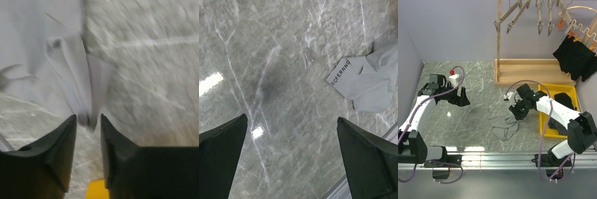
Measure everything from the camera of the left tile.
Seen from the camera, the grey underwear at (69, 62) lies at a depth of 18.3 cm.
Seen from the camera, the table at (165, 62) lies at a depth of 18.9 cm.
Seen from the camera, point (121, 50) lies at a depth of 18.8 cm.
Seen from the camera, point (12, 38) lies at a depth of 18.9 cm.
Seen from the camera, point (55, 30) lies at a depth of 18.0 cm.
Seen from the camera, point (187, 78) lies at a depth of 19.5 cm.
